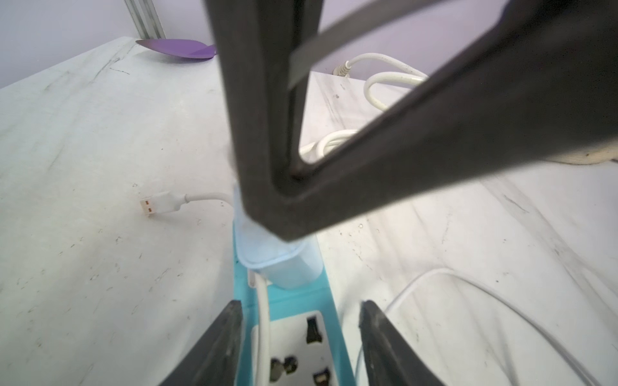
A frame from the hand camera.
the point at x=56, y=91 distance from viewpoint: 28.1 centimeters
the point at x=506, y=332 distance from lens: 13.4 centimeters
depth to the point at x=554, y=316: 14.1 centimeters
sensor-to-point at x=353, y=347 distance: 12.6 centimeters
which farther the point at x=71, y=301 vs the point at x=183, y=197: the point at x=183, y=197
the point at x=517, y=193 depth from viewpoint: 20.7 centimeters
